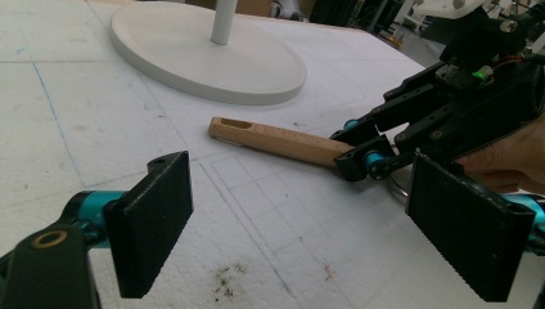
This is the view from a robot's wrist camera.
1. How about the wooden handle at (301, 146), does it exceed 30 millimeters across?
no
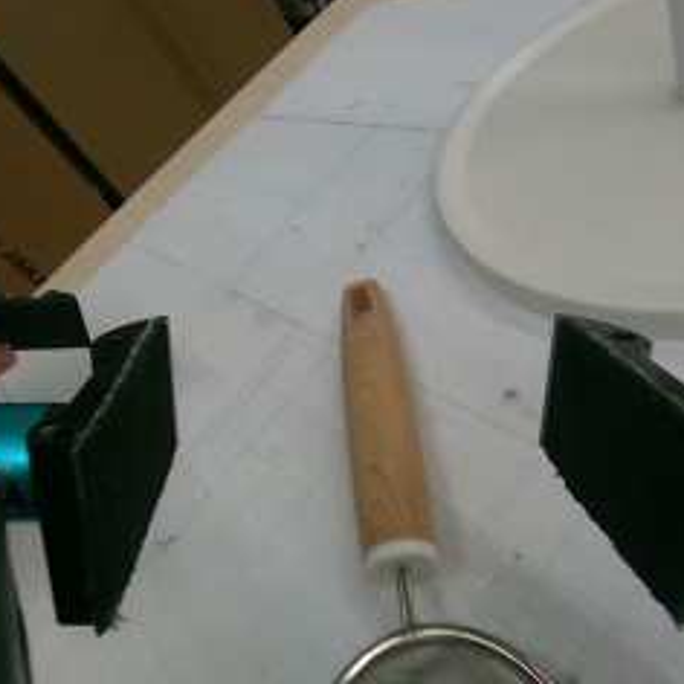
2. How about the handle at (386, 456), does it exceed 50 millimeters across?
no
